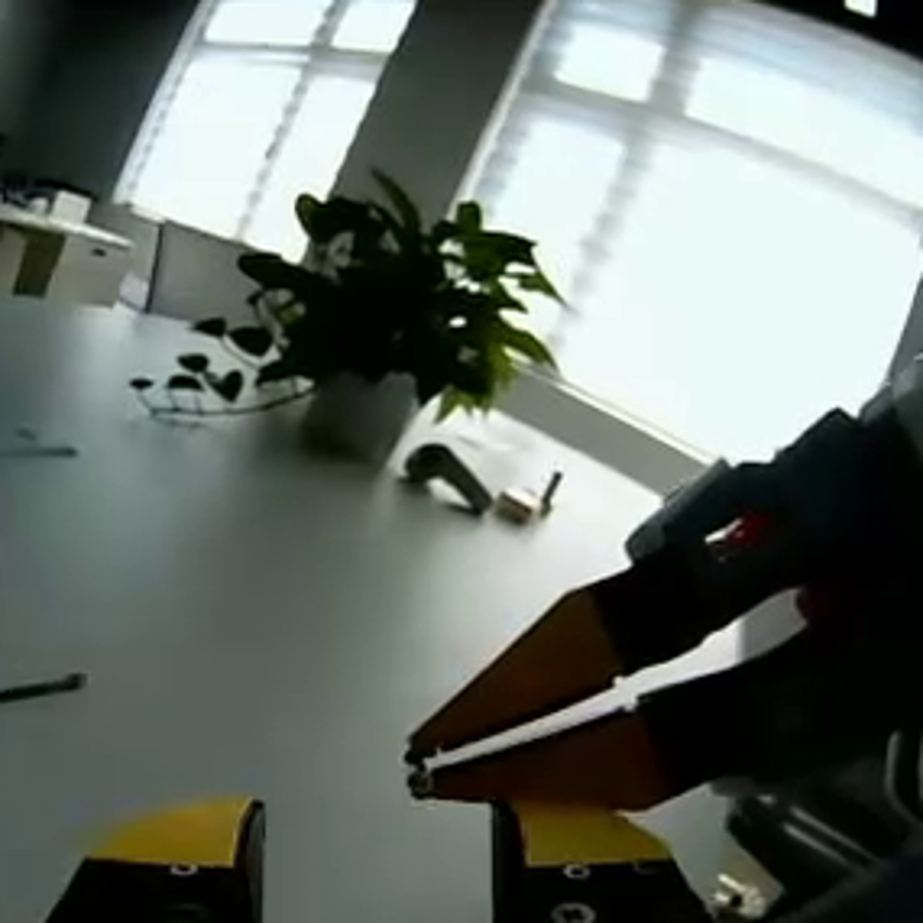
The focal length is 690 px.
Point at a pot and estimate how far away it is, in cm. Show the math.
Location: (357, 419)
Edge pixels: (306, 421), (409, 421)
Size in the image = 409 − 306 = 103 px
Actual size ≈ 13.3 cm
Distance from the camera = focal length × actual size ÷ size in the image = 690 × 13.3 ÷ 103 = 89.1 cm
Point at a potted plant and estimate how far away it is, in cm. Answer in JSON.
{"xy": [387, 325], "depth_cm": 78.1}
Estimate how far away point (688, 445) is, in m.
2.226
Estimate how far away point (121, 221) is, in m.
3.692
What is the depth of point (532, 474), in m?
1.240
